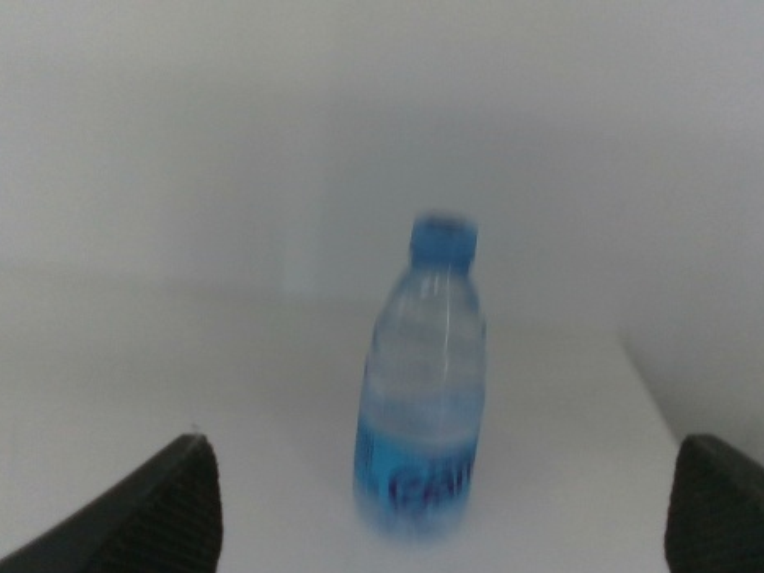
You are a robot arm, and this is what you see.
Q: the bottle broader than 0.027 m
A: yep
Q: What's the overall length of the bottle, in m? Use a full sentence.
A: The actual length of the bottle is close to 0.164 m.
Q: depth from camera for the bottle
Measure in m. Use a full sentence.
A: From the viewpoint of this photo, the bottle is 0.357 m away.
